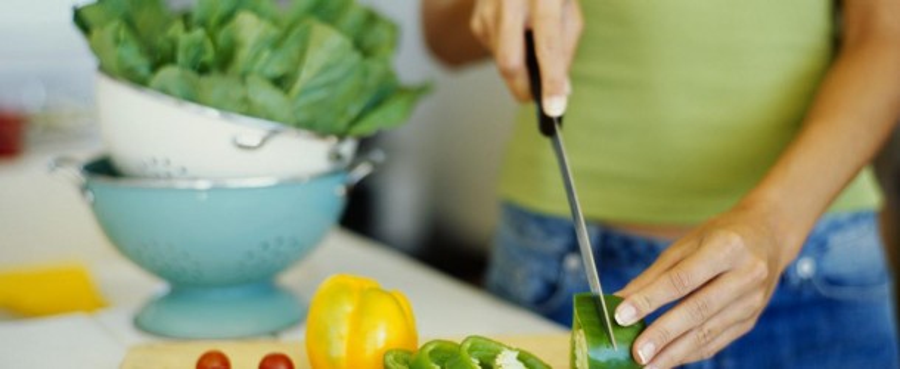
Input: What's the physical length of the colander base seen at <222, 312>?
Output: about 0.16m
